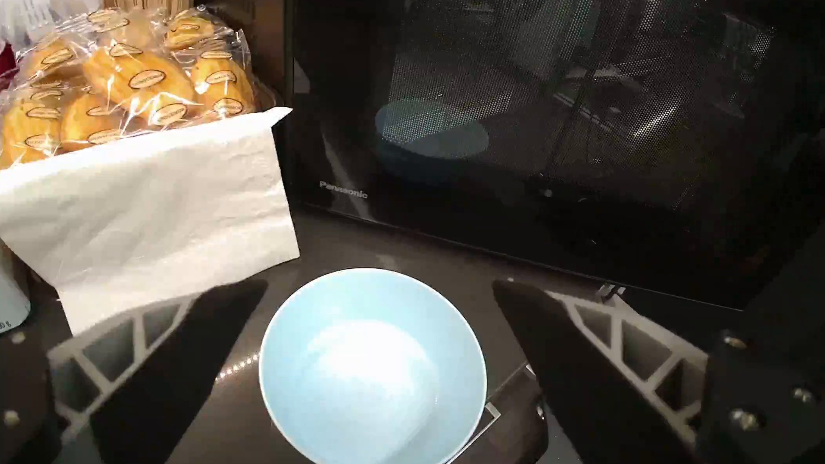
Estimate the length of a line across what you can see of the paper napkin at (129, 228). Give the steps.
Actual size ≈ 16.3 cm
Opposite edges: (19, 257), (284, 189)
Size in pixels = √((284 - 19)² + (257 - 189)²) = 274 px
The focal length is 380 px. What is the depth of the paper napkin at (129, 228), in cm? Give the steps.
Distance = focal length · actual size / size in pixels = 380 · 16.3 / 274 = 22.6 cm
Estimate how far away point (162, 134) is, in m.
0.20
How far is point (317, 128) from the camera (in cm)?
28.5
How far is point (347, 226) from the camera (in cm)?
32.9
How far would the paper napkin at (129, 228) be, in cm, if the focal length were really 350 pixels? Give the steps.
Distance = focal length · actual size / size in pixels = 350 · 16.3 / 274 = 20.8 cm
